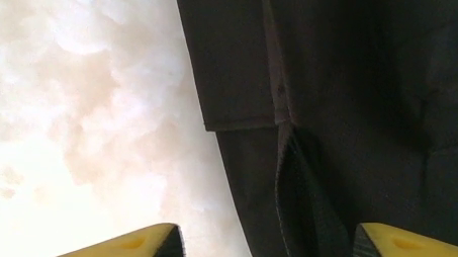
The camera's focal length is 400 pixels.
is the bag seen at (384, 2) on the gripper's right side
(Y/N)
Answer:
Y
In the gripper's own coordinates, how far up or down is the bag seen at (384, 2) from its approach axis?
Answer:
47 millimeters up
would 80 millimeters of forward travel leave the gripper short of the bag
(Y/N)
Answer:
N
